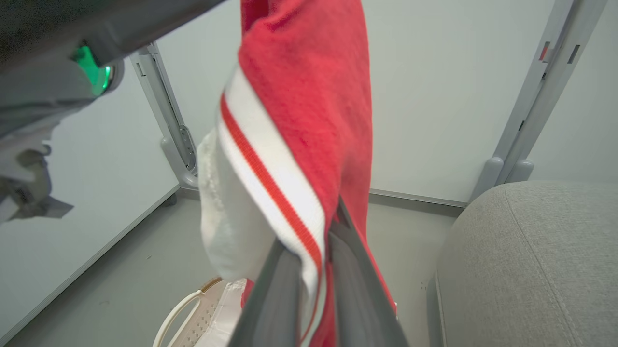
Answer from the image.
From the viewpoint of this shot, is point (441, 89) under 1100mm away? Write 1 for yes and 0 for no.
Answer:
1
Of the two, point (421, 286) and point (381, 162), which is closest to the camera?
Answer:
Point (421, 286)
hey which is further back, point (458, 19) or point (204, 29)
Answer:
Point (204, 29)
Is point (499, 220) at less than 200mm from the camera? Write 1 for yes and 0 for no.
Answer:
0
